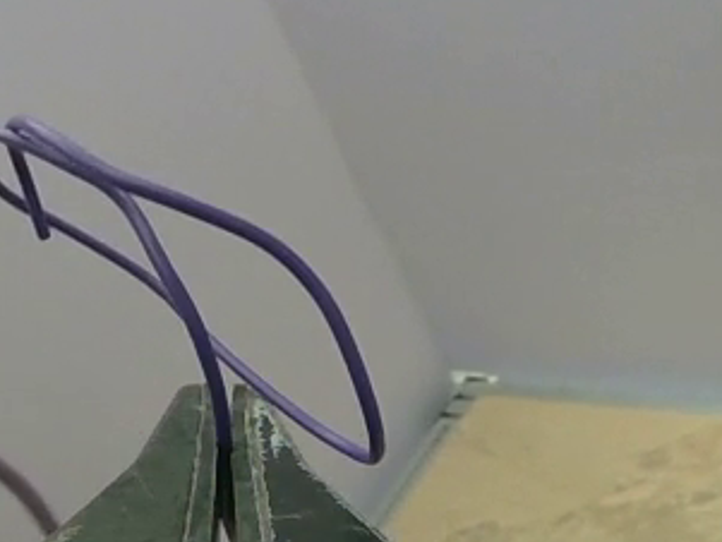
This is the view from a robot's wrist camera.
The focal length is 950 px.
what's the real distance the point at <238, 207> to the point at <684, 538>
(Unit: millimetres)

approx. 476 millimeters

Estimate how far from the lens the point at <418, 49> is. (Unit: millimetres)

approx. 865 millimeters

The point at <380, 308> is less than 800 millimeters from camera, true?

no

the depth at the point at <684, 538> (millimetres)?

approx. 789 millimeters

